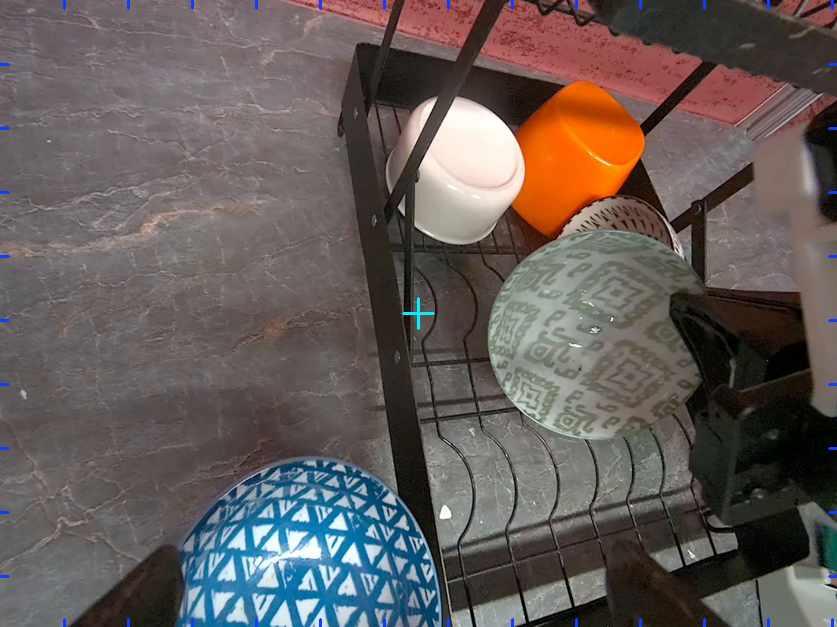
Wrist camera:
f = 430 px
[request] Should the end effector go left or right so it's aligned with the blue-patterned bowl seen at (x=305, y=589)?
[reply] left
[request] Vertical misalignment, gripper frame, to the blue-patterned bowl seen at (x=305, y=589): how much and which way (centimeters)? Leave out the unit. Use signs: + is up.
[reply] -12.2
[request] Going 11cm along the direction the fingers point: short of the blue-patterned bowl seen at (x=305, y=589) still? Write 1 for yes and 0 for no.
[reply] 0
